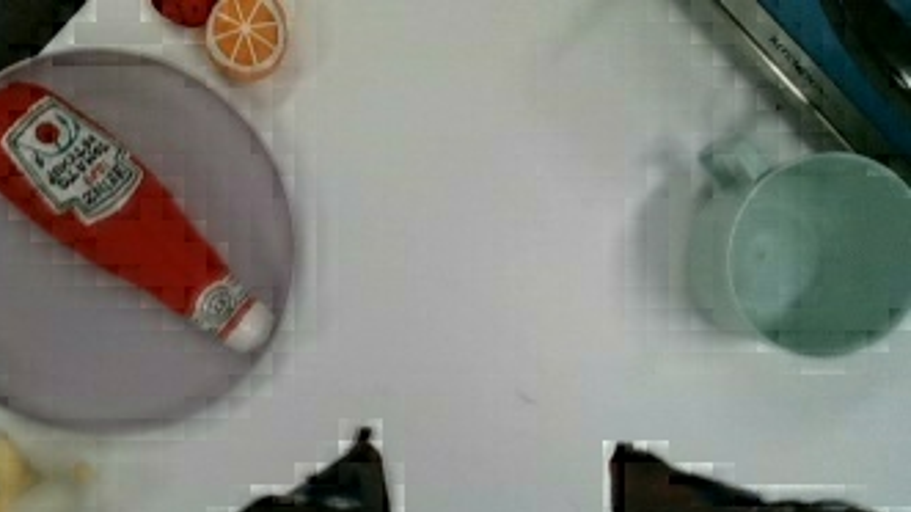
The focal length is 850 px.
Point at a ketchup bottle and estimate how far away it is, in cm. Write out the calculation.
Position in the image: (45, 155)
Edge pixels: (92, 257), (159, 180)
Size in pixels = √((159 - 92)² + (257 - 180)²) = 102 px
True size ≈ 6.2 cm
Depth = focal length × true size / size in pixels = 850 × 6.2 / 102 = 51.7 cm
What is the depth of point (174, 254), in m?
0.515
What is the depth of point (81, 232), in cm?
50.9
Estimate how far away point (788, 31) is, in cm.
53.8
